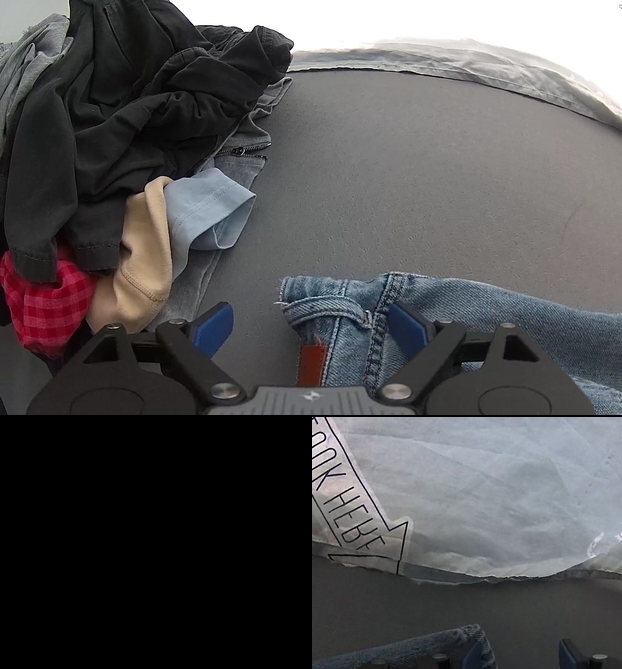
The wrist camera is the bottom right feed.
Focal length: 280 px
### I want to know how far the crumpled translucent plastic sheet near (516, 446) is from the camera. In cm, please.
17.9 centimeters

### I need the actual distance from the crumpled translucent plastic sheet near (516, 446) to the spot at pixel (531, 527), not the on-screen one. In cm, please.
6.8 centimeters

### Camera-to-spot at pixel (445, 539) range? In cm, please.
20.9 centimeters

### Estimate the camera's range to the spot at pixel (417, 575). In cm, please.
20.7 centimeters

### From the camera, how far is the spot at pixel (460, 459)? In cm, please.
18.2 centimeters

